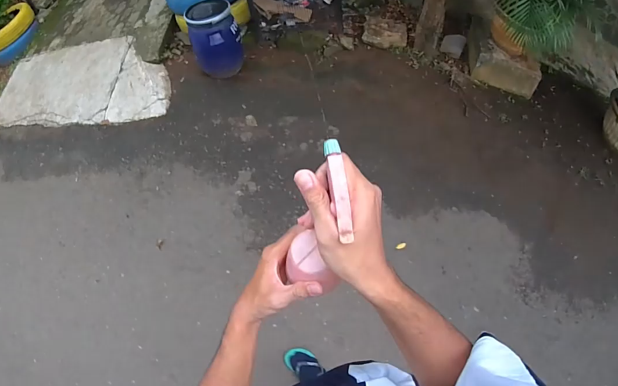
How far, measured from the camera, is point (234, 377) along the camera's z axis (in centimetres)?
43.4

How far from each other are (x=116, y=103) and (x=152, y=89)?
0.32 metres

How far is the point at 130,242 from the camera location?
1775mm

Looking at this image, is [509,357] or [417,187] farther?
[417,187]

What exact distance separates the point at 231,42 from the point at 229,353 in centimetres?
207.0

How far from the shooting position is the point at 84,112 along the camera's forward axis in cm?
229.3

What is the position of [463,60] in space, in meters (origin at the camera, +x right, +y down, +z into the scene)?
(1.234, -1.021, 2.447)

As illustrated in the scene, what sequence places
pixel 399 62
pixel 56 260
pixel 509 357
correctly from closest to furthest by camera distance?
pixel 509 357
pixel 56 260
pixel 399 62

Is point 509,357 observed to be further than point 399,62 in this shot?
No

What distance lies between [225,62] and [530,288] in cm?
228.7

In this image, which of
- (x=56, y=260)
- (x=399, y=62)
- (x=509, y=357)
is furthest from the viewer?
(x=399, y=62)

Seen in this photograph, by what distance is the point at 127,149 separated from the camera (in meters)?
2.07

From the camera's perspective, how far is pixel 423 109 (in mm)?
2227

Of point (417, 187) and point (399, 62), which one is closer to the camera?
point (417, 187)

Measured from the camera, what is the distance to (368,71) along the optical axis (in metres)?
2.38

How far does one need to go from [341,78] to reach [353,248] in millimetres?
2189

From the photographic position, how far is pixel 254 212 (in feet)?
6.21

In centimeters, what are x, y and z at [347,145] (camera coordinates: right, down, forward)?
(23.4, -28.1, 210.2)

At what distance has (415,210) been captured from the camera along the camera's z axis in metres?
1.87

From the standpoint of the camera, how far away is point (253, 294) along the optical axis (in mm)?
455

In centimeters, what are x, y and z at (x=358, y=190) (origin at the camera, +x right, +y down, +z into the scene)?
(4.7, -0.3, 34.1)

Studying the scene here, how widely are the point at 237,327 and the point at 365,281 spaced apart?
8.13 inches

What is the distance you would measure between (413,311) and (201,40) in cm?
208.8
